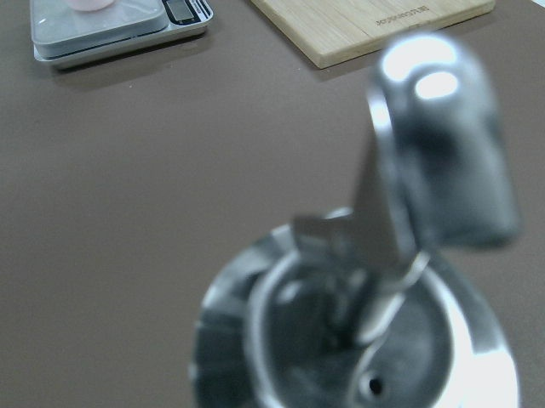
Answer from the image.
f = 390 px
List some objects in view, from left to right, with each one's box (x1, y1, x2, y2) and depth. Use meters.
white digital kitchen scale: [31, 0, 213, 69], 0.419 m
wooden cutting board: [251, 0, 495, 68], 0.433 m

